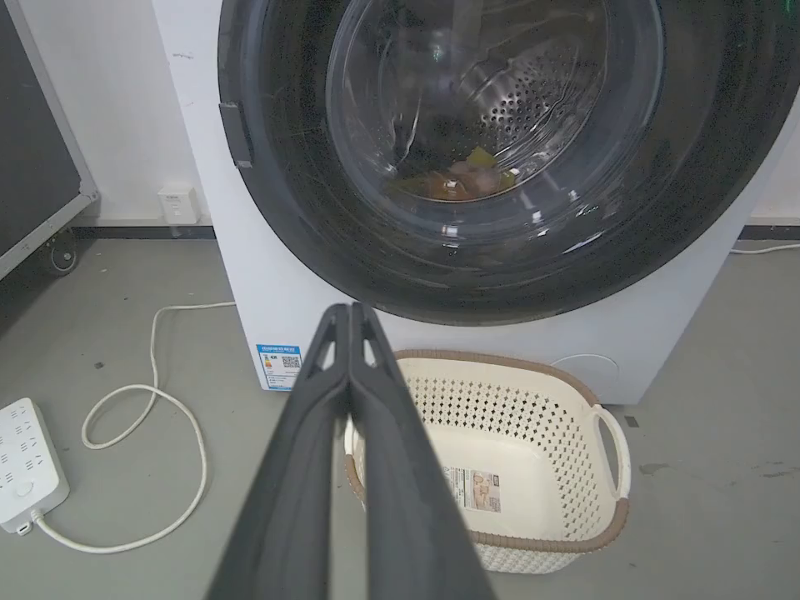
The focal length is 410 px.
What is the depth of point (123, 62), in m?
0.913
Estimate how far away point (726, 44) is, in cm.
30.7
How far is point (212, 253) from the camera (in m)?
1.116
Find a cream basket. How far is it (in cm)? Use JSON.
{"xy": [511, 413], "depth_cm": 60.1}
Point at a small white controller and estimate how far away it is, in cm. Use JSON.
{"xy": [22, 469], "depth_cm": 61.1}
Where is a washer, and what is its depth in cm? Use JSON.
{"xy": [485, 163], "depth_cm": 45.0}
